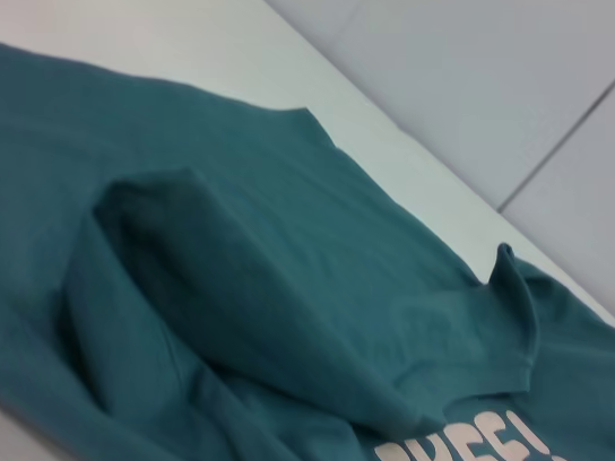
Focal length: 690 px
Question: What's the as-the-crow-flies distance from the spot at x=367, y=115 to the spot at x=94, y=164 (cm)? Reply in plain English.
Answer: The actual distance between the spot at x=367, y=115 and the spot at x=94, y=164 is close to 60.5cm.

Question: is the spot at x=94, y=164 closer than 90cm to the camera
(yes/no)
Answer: Yes.

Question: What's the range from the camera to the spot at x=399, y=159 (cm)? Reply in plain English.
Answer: Relative to the camera, the spot at x=399, y=159 sits at a depth of 84.8cm.

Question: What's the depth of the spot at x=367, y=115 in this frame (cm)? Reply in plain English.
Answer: Relative to the camera, the spot at x=367, y=115 sits at a depth of 93.9cm.

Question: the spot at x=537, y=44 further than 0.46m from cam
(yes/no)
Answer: Yes.

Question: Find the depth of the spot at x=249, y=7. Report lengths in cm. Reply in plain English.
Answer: In this image, the depth of the spot at x=249, y=7 is roughly 102.8cm.

